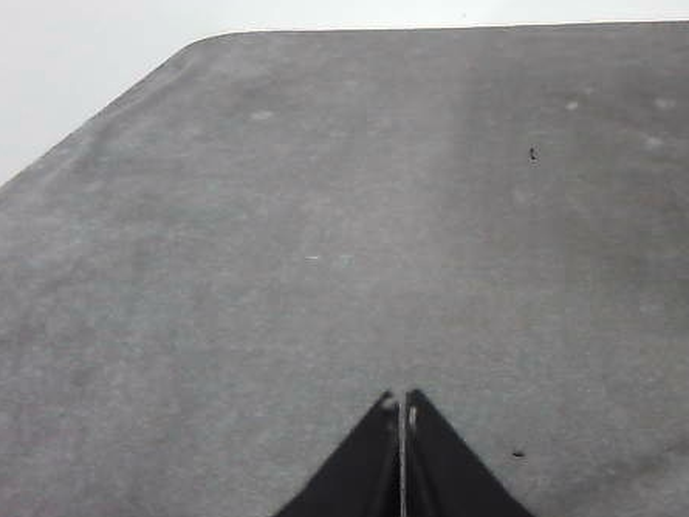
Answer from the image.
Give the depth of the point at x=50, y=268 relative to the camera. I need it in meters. Roughly 0.397 meters
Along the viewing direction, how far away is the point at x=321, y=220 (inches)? Roughly 15.9 inches
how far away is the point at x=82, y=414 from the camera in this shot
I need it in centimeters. Roughly 30.0 centimeters
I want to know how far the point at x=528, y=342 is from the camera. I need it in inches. Roughly 11.8 inches
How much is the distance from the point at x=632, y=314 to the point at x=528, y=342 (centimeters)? Roughly 5.1 centimeters
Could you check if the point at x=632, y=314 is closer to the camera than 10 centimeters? No
